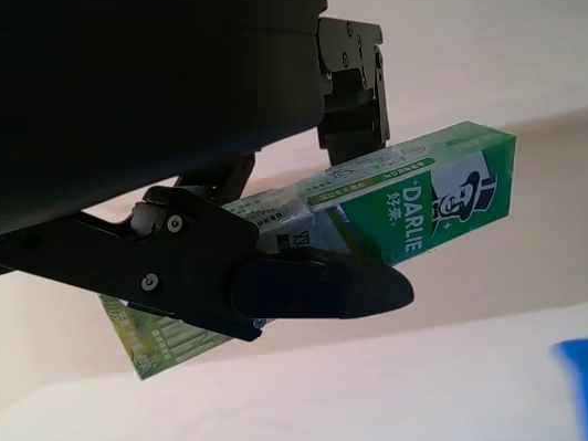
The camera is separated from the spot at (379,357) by 31.7 cm.
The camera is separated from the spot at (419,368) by 30.9 cm.
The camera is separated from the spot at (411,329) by 31.4 cm.
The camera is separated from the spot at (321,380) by 32.3 cm.
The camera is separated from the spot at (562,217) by 31.0 cm.
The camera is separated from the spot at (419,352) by 31.1 cm.
